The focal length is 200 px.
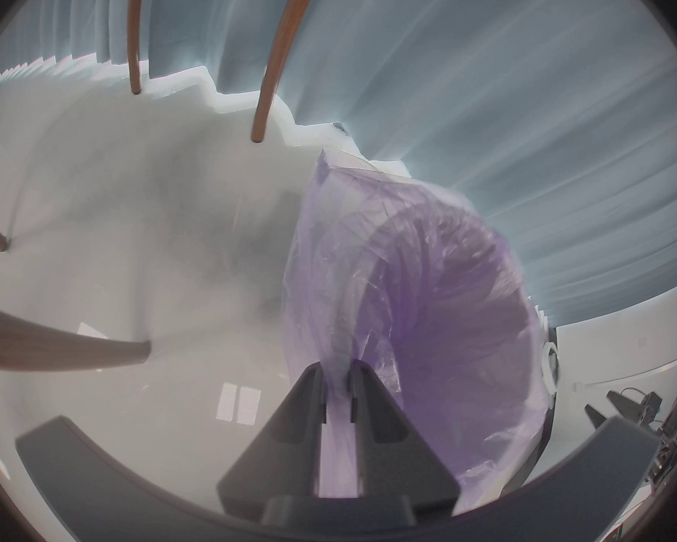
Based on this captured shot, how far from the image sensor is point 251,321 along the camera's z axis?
27.6 centimetres

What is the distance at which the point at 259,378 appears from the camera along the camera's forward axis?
0.259 metres

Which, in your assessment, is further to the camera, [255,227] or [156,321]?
[255,227]

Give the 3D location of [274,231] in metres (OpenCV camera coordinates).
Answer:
(-0.111, -0.068, 0.335)

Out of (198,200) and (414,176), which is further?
(414,176)

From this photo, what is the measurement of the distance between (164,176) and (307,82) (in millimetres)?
325

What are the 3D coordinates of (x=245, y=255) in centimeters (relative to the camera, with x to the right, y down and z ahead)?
(-14.7, -2.4, 29.8)

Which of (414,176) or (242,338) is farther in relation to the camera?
(414,176)

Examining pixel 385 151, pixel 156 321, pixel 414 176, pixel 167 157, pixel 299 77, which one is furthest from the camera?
pixel 414 176

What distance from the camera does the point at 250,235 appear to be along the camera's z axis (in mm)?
310

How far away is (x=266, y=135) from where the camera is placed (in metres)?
0.385

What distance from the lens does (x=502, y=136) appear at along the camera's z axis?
307 millimetres

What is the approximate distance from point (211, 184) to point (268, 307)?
0.236 meters

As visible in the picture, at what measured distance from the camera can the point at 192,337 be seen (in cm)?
22.9

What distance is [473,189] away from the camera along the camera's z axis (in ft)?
1.772

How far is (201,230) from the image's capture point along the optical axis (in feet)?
0.889

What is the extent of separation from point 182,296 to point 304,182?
12.24 inches

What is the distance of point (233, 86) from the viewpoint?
313 mm

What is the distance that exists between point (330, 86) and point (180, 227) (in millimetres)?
394

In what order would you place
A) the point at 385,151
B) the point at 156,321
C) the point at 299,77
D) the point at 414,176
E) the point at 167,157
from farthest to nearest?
the point at 414,176
the point at 385,151
the point at 299,77
the point at 167,157
the point at 156,321

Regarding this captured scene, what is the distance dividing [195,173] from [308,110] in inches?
10.86

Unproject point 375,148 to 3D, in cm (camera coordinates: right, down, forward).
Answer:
(8.9, -29.1, 42.5)

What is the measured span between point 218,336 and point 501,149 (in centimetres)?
64.0
